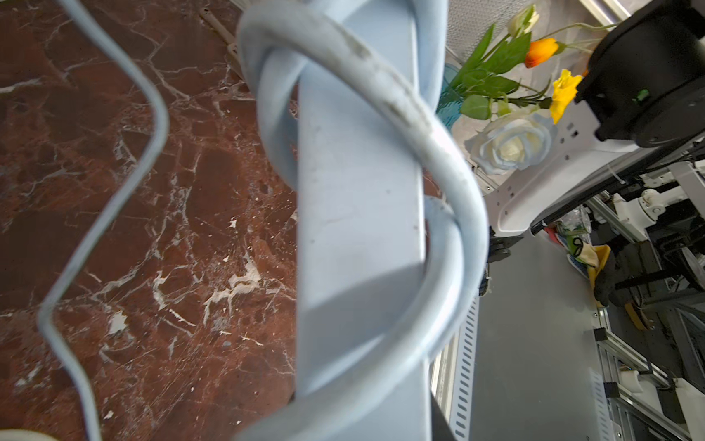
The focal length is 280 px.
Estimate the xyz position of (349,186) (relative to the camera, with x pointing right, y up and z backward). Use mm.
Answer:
(-1, 7, -63)

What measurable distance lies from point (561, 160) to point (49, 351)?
53.6 centimetres

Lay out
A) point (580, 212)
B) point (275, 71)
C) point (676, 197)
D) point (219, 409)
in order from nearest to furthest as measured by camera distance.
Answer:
1. point (275, 71)
2. point (219, 409)
3. point (580, 212)
4. point (676, 197)

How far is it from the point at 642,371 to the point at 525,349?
42.3 centimetres

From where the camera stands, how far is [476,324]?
19.90 inches

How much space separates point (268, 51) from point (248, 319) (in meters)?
0.34

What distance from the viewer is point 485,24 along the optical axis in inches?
19.82

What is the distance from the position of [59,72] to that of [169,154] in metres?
0.16

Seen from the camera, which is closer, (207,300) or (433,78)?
(433,78)

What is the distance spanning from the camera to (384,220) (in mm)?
62

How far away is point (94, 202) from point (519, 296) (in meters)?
0.74

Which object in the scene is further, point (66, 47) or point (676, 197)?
point (676, 197)

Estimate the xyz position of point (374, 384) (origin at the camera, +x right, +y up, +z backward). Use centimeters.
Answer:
(0.4, -3.0, -5.4)

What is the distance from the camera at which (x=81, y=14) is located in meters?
0.44

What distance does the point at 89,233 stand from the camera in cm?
31.9

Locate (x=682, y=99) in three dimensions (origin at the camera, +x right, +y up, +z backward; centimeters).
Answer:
(24.8, 8.5, -19.9)

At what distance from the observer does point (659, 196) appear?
1.01 m

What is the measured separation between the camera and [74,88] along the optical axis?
383mm

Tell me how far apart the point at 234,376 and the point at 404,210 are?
1.104ft

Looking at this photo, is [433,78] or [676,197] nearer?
[433,78]

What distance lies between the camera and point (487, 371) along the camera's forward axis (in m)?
0.47

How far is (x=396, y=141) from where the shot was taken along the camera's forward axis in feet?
0.21

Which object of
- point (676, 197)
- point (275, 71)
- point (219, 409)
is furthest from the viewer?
point (676, 197)
